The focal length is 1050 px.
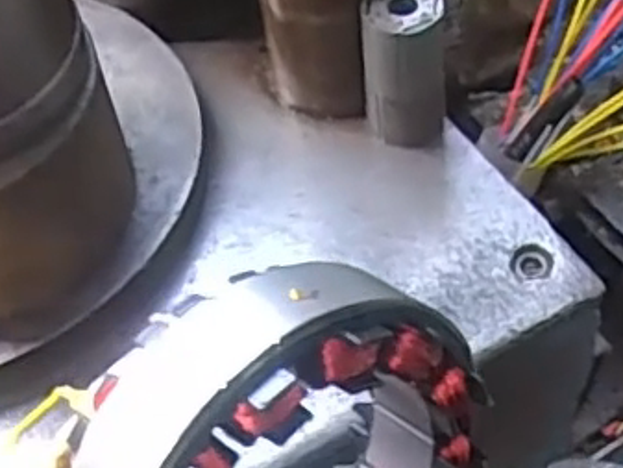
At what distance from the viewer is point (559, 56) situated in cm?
62.5

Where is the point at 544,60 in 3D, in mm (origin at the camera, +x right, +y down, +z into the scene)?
(140, -105, 632)

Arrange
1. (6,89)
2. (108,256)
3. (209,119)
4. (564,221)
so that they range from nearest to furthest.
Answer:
(6,89) < (108,256) < (209,119) < (564,221)

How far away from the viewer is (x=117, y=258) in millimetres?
463

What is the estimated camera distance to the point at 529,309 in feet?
1.486

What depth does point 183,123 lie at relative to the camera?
51.9cm

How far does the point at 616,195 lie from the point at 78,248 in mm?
320

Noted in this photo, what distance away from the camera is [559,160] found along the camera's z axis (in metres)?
0.616

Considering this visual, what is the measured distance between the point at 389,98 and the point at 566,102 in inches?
5.21

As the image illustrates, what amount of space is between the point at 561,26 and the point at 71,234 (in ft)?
1.096

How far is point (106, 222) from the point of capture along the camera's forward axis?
46.0cm

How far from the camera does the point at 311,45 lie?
515 millimetres

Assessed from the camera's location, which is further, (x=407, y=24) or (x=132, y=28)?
(x=132, y=28)

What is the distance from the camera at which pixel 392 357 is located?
0.847 feet

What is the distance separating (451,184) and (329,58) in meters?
0.085

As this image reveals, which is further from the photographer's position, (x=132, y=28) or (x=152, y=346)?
(x=132, y=28)

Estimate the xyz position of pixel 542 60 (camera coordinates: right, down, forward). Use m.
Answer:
(0.140, -0.105, 0.633)

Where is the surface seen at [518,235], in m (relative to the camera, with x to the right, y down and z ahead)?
(0.096, 0.001, 0.481)

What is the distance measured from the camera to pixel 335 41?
1.671 feet

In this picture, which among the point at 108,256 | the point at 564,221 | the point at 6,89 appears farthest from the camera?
the point at 564,221

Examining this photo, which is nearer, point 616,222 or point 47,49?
point 47,49

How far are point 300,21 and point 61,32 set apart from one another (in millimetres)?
123

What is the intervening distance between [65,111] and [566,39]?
326mm
